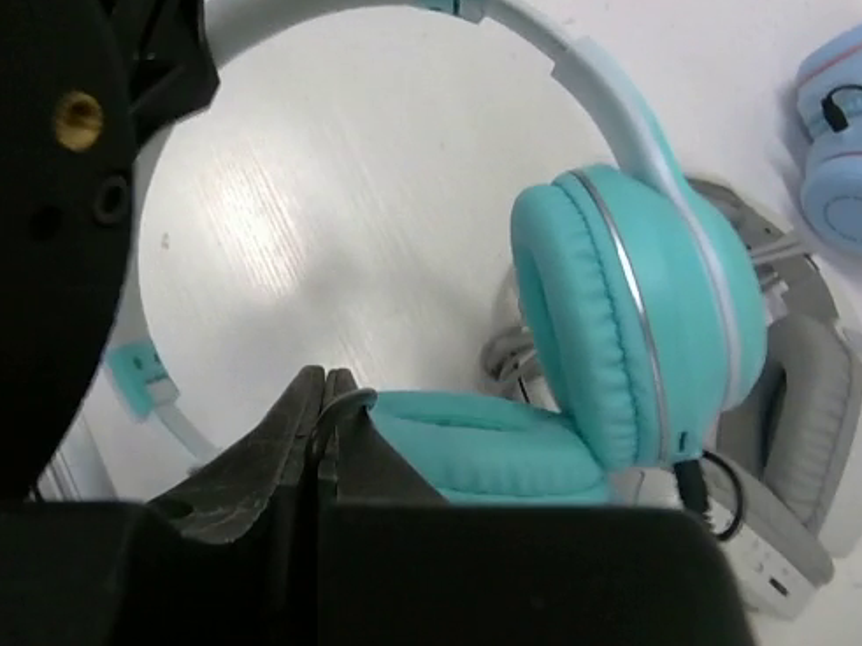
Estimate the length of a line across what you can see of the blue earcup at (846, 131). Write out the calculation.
Real size ≈ 12.8 cm
Endpoints: (846, 32), (846, 255)
Apparent size = 255 − 32 = 223 px
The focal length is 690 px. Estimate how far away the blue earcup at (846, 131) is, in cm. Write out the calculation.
Depth = focal length × real size ÷ apparent size = 690 × 12.8 ÷ 223 = 39.6 cm
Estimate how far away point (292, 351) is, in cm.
39.7
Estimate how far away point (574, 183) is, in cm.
18.5
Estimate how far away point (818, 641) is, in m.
0.371
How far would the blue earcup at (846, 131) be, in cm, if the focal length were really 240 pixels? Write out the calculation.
Depth = focal length × real size ÷ apparent size = 240 × 12.8 ÷ 223 = 13.8 cm
